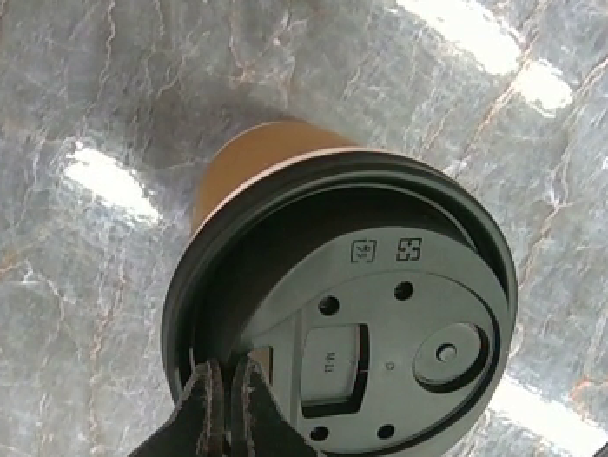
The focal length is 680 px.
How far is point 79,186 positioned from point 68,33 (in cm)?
5.3

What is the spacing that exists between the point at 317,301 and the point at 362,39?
13.3cm

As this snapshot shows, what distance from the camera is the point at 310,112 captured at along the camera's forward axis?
9.96 inches

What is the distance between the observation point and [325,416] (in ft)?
0.509

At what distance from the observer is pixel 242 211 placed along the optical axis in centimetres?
14.6

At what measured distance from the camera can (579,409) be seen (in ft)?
1.095

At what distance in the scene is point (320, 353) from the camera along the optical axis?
0.151 meters

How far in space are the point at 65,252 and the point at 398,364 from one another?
5.88 inches

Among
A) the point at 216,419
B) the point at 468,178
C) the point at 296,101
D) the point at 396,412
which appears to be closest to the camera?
the point at 216,419

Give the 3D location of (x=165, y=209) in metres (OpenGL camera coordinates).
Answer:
(-0.052, 0.007, -0.255)

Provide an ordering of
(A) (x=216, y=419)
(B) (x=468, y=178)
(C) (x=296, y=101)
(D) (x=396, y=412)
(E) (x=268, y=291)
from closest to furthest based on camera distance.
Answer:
(A) (x=216, y=419) → (E) (x=268, y=291) → (D) (x=396, y=412) → (C) (x=296, y=101) → (B) (x=468, y=178)

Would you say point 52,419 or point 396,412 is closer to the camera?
point 396,412

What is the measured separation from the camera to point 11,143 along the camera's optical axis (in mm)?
234

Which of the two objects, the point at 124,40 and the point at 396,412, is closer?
the point at 396,412

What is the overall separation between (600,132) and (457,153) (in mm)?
58

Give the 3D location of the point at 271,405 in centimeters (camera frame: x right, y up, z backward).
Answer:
(-0.5, -2.9, -11.0)

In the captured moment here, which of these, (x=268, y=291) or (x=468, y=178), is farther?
(x=468, y=178)

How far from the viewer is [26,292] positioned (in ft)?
0.835

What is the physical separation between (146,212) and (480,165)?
0.130 m

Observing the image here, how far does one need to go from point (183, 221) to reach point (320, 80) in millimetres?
72

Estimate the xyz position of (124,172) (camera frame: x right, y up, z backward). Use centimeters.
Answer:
(-6.6, 2.0, -24.6)

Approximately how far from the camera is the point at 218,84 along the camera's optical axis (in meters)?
0.242

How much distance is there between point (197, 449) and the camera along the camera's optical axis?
9.0 centimetres
